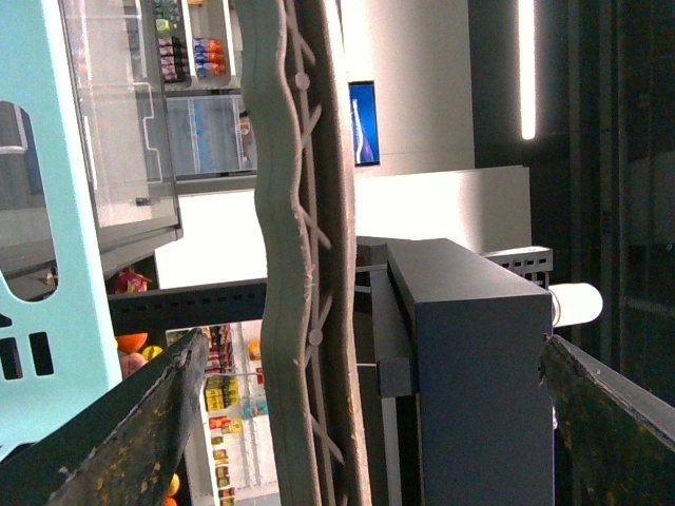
Prompt: Find how much the light blue basket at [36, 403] is above or below the end effector axis, per the wrist camera. Answer in centimeters. Answer in JSON. Positive means up.
Response: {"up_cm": -11.2}

Prompt: The light blue basket sideways from the fingers: how far? Answer in centimeters. Answer in JSON. Positive means right.
Response: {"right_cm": -17.1}

Prompt: Tell me the along-axis distance from the gripper's tips to the light blue basket. Answer in centimeters. Answer in JSON.
Response: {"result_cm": 7.8}

